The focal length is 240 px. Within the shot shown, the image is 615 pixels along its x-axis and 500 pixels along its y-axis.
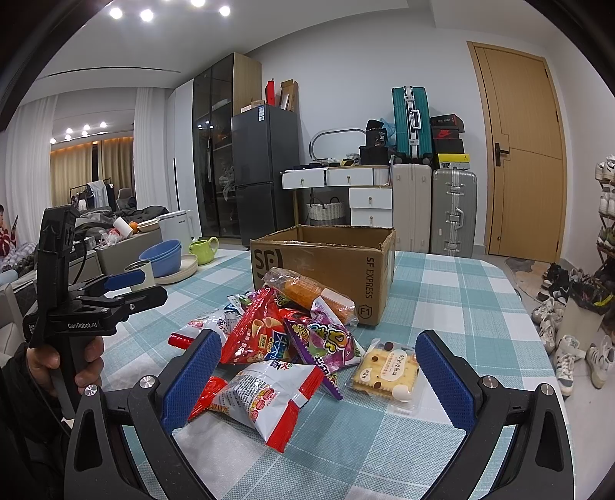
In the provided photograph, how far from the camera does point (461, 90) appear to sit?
1686 mm

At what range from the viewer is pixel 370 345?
10.50 inches

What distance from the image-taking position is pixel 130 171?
2776 millimetres

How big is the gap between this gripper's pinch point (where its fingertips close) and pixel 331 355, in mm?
93

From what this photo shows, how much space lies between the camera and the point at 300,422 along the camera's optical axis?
17.0cm

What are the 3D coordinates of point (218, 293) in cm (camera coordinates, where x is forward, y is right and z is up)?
(42.0, -19.1, -5.0)

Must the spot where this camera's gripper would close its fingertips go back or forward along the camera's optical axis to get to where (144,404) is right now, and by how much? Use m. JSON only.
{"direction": "back", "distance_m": 0.081}

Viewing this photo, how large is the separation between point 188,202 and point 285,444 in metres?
3.774

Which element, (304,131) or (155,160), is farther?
(155,160)

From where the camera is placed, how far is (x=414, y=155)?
1.681m

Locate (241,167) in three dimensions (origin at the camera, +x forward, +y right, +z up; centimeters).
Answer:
(247.6, -89.9, 115.6)

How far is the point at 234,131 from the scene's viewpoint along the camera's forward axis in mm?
2356

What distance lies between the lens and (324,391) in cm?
20.4

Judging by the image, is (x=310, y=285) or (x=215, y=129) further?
(x=215, y=129)

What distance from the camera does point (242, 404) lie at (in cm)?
15.2

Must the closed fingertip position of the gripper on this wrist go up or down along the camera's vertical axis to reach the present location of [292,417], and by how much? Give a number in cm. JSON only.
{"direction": "down", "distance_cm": 8.0}

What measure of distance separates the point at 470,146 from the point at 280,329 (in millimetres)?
2713

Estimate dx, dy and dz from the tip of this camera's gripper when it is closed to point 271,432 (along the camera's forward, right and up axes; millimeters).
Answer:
(6, -34, -80)

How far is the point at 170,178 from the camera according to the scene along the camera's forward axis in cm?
308.3

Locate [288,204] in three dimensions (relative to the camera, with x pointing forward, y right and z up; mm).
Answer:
(2565, -331, 702)

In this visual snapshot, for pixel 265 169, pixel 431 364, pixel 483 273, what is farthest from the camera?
pixel 265 169

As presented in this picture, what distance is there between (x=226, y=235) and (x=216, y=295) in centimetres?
301.4

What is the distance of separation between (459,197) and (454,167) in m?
0.312

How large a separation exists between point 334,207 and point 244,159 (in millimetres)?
1233

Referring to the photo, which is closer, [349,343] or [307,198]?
[349,343]

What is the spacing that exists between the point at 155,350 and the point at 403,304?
37.0 centimetres

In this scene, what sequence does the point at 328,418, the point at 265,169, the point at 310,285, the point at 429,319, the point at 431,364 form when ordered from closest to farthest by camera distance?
the point at 431,364 < the point at 328,418 < the point at 310,285 < the point at 429,319 < the point at 265,169
